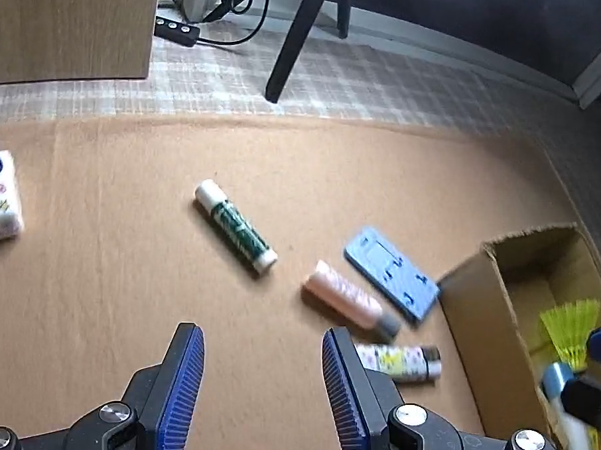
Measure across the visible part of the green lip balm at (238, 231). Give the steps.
Physical span ≈ 7.1 cm
Endpoints: (199, 184), (269, 267)
Span in the image = √((269 − 199)² + (267 − 184)²) = 109 px
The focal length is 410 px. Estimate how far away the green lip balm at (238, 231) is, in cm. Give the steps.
Distance from the camera = focal length × physical span / span in the image = 410 × 7.1 / 109 = 26.7 cm
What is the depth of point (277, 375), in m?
0.228
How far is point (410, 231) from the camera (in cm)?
31.9
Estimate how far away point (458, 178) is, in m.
0.379
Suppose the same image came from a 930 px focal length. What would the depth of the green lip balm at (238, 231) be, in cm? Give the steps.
Distance from the camera = focal length × physical span / span in the image = 930 × 7.1 / 109 = 60.6 cm
